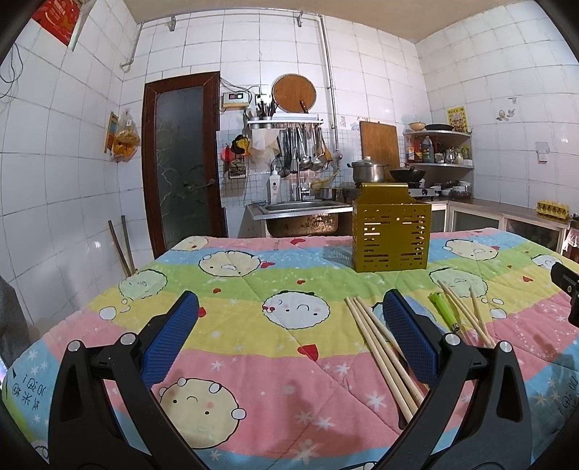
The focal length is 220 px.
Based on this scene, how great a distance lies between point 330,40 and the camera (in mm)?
1546

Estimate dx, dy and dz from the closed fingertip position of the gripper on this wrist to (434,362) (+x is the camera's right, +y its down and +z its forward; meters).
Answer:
(0.049, 0.010, -0.077)

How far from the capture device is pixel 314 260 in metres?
0.465

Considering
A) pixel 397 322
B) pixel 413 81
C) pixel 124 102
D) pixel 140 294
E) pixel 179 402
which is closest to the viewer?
pixel 397 322

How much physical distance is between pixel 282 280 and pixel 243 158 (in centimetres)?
135.0

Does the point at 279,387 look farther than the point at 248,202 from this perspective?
No

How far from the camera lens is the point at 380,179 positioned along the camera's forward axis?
1470 millimetres

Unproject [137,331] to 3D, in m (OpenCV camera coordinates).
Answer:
(-0.201, 0.134, 0.223)

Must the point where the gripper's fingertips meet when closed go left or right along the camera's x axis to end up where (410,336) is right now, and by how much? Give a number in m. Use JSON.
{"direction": "right", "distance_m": 0.049}

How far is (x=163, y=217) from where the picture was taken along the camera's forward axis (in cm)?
157.9

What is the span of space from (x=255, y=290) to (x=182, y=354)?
0.170 m

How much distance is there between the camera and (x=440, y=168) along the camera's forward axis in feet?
6.359

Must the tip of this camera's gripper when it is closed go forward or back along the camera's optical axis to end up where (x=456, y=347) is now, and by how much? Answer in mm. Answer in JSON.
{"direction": "back", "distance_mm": 78}

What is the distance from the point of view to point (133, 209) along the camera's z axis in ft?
4.860

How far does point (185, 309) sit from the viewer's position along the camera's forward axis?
0.092 m

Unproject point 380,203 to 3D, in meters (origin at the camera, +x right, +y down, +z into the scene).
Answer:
(0.194, -0.057, 0.447)

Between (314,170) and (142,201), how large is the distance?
4.588ft

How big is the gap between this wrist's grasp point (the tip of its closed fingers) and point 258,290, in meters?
0.239

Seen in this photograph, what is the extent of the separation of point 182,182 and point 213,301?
151.5 centimetres

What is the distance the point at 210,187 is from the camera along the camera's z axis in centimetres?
161.4

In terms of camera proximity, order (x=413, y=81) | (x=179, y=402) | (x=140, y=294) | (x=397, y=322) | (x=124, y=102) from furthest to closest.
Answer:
1. (x=413, y=81)
2. (x=124, y=102)
3. (x=140, y=294)
4. (x=179, y=402)
5. (x=397, y=322)

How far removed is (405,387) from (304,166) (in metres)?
1.614

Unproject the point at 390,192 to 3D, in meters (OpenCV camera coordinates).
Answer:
(0.215, -0.080, 0.438)

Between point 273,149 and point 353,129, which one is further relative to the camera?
point 353,129

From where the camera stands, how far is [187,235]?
5.441 feet

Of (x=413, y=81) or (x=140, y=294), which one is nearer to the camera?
(x=140, y=294)

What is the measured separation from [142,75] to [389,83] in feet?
7.729
